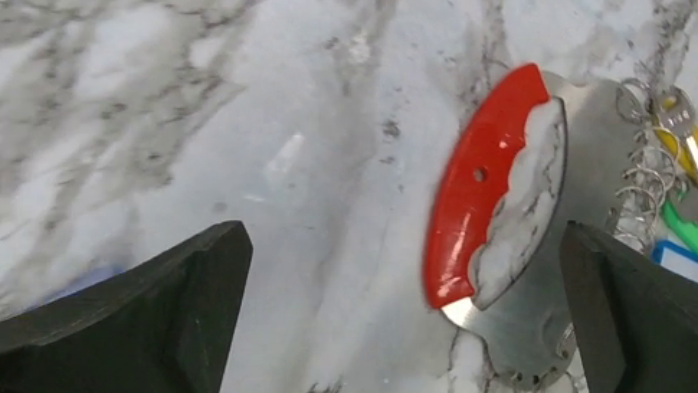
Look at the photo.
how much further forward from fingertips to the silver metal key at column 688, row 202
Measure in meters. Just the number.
0.089
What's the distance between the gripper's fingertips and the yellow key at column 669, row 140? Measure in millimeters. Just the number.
195
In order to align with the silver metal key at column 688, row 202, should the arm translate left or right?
right
